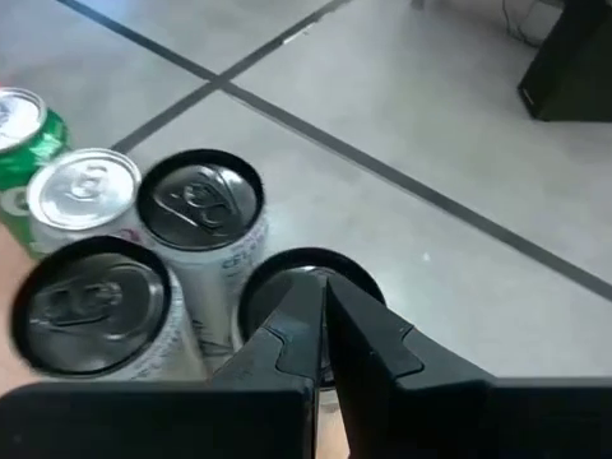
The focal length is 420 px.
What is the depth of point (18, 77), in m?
1.87
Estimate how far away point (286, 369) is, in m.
0.06
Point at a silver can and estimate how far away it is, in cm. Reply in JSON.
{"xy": [100, 320], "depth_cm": 13.8}
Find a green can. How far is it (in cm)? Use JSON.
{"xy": [4, 131], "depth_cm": 22.6}
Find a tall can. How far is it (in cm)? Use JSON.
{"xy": [202, 196], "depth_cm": 17.2}
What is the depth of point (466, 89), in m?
2.09
